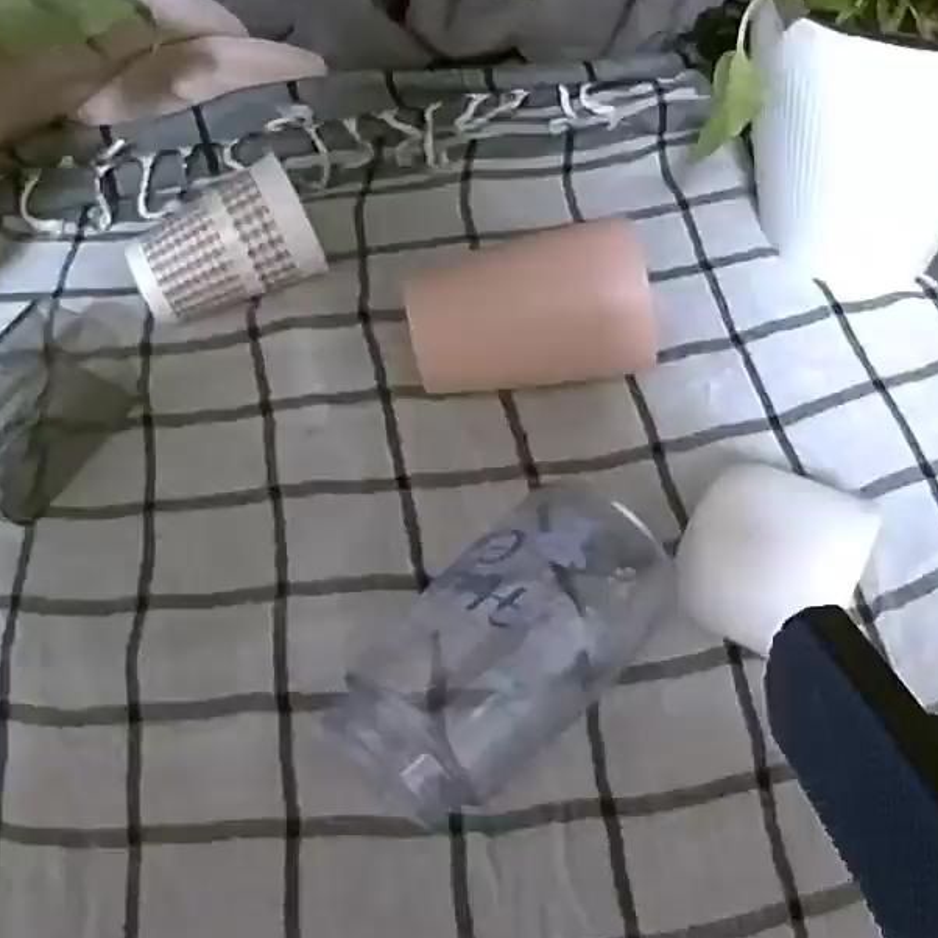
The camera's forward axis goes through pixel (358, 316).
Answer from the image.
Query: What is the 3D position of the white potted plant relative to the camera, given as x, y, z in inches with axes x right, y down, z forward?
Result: (9.1, -3.5, 15.2)
